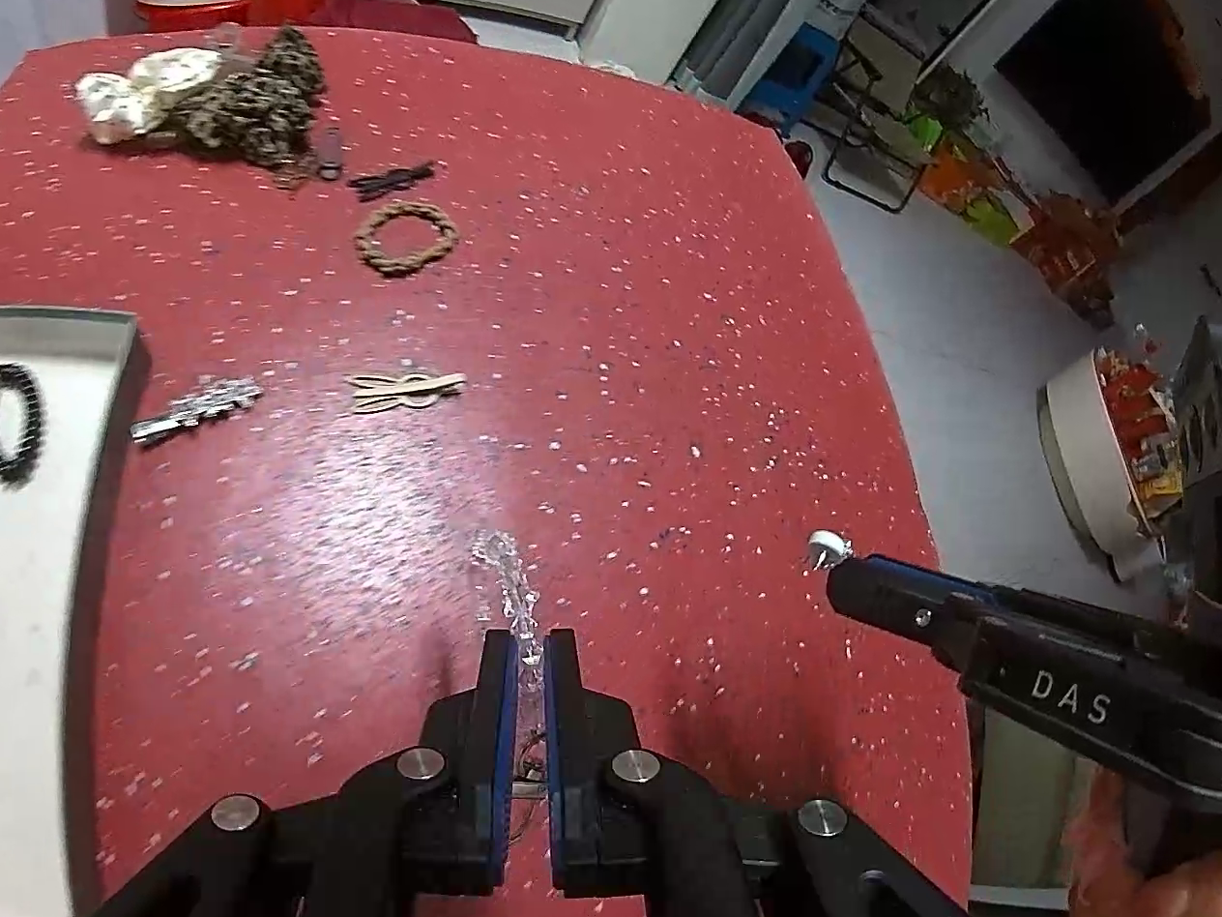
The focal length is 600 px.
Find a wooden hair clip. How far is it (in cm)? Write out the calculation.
Pixel: (405, 392)
Endpoints: (352, 394), (463, 389)
Span in pixels = √((463 − 352)² + (394 − 389)²) = 111 px
Actual span ≈ 5.4 cm
Distance = focal length × actual span ÷ span in pixels = 600 × 5.4 ÷ 111 = 29.2 cm
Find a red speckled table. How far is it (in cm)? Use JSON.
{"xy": [623, 315], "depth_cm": 34.5}
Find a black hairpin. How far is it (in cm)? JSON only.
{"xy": [390, 177], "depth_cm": 32.5}
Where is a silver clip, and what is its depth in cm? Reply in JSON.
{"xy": [198, 410], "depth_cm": 23.8}
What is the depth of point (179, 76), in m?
0.256
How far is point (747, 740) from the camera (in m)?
0.277
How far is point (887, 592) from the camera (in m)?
0.155
